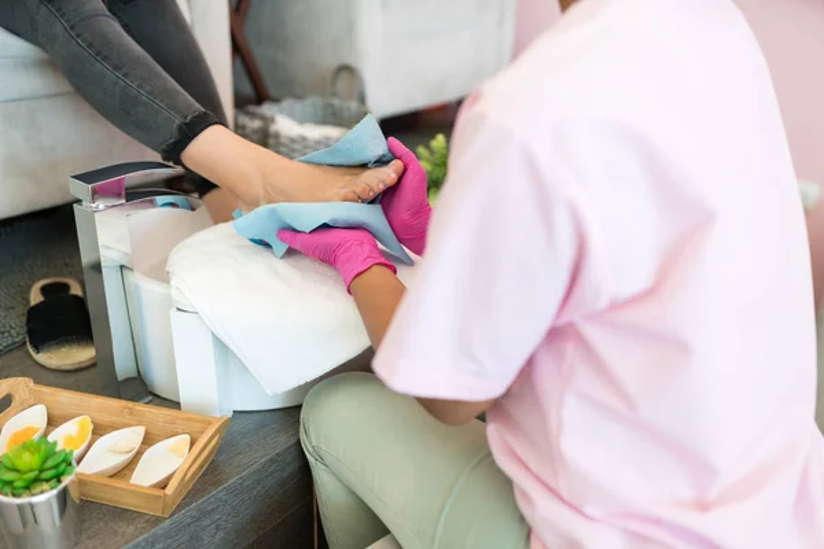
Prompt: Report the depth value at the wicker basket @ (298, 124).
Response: 9.4 feet

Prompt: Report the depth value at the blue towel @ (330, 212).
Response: 5.8 feet

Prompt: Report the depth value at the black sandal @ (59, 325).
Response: 6.9 feet

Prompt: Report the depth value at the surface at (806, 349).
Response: 4.8 feet

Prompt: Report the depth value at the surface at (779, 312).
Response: 4.6 feet

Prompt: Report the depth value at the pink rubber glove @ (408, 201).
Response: 6.0 feet

